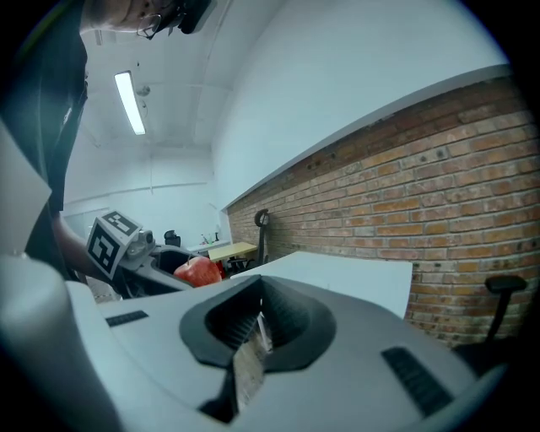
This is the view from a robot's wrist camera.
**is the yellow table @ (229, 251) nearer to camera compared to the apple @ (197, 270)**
no

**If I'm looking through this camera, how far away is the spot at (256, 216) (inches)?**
41.8 in, roughly.

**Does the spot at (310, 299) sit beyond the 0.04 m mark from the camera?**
yes

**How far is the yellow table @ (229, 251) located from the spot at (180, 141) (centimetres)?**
Somewhere around 285.2 cm.

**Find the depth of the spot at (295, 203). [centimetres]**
98.6 cm, roughly.

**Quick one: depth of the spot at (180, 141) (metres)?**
The camera is 2.456 m from the spot at (180, 141).

